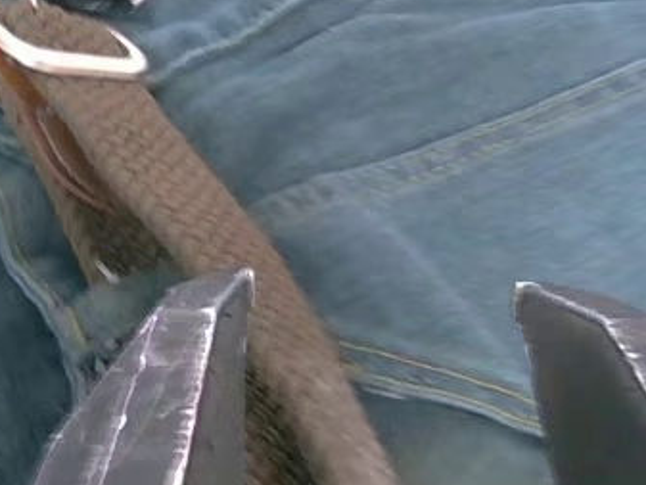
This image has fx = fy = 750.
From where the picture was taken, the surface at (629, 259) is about 21.0 cm away.
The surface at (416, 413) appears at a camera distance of 18.1 cm.
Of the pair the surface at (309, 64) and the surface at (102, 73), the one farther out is the surface at (309, 64).
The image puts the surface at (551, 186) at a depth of 21.9 cm.
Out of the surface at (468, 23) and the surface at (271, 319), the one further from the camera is the surface at (468, 23).
